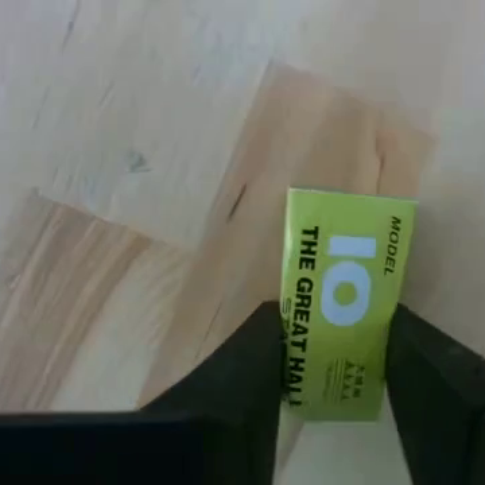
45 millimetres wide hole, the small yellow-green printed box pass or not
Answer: Yes.
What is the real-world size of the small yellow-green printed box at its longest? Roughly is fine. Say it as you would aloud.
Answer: Fifty millimetres.
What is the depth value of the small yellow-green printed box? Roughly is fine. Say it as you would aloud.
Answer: Eighty-nine millimetres.
